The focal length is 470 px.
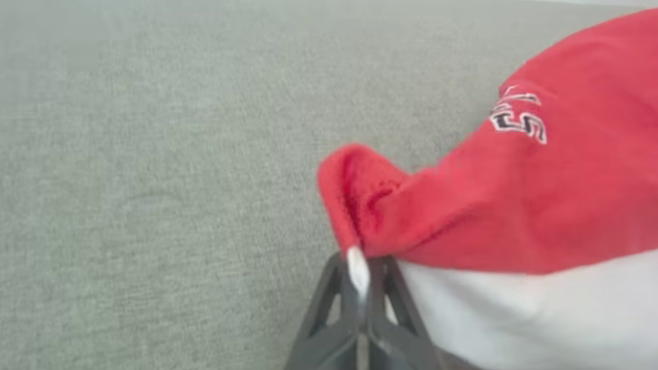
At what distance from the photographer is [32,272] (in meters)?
0.149

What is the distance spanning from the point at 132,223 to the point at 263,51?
0.487 ft

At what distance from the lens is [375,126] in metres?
0.234

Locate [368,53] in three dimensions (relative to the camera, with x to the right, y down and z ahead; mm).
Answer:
(25, -81, 300)

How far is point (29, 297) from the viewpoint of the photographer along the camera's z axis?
0.142m

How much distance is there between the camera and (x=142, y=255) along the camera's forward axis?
0.159 meters

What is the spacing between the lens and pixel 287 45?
29.3 cm

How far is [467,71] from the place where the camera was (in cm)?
30.0

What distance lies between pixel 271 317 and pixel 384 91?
0.155 metres

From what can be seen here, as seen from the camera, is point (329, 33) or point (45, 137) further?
point (329, 33)

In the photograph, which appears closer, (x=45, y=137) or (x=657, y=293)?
(x=657, y=293)

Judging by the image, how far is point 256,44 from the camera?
0.287m

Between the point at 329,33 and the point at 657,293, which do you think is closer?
the point at 657,293

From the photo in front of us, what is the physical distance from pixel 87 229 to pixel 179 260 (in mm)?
35

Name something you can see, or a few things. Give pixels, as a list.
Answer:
- garment [639, 192]

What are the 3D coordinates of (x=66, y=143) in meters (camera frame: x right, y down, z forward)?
(-0.108, -0.017, 0.195)

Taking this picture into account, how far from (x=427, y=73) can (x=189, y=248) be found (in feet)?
0.614

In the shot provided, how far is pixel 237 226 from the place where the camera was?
173 millimetres
